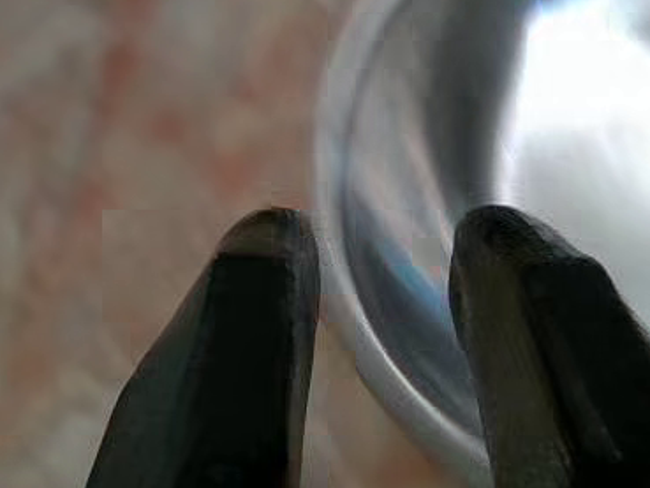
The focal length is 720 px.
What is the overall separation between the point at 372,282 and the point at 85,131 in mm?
244

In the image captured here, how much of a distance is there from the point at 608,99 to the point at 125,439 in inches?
5.95

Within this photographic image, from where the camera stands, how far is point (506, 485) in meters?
0.08

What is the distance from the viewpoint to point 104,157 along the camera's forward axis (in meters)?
0.34

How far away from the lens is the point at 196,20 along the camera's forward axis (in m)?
0.33

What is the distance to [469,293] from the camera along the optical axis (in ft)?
0.32

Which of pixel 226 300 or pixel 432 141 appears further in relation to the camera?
pixel 432 141

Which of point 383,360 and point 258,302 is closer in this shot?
point 258,302

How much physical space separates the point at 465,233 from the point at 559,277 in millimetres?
25

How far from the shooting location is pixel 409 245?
169mm

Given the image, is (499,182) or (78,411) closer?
(499,182)

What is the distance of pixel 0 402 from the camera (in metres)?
0.31

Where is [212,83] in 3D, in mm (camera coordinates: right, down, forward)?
(-49, -69, 301)

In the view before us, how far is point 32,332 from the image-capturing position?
31.6 cm

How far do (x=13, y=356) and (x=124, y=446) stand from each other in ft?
0.93

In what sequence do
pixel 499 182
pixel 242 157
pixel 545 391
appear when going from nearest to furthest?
pixel 545 391 < pixel 499 182 < pixel 242 157

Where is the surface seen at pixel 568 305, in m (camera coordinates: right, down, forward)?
(0.024, 0.006, 0.071)

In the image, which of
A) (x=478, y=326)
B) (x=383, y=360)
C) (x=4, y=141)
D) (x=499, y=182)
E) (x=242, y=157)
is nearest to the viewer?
(x=478, y=326)

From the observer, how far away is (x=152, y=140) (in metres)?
0.31

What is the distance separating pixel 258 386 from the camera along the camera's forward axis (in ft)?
0.21

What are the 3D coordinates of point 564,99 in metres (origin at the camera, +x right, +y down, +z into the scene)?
(0.062, -0.037, 0.179)

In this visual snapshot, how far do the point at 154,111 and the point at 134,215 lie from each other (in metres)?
0.05

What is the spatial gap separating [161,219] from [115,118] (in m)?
0.08
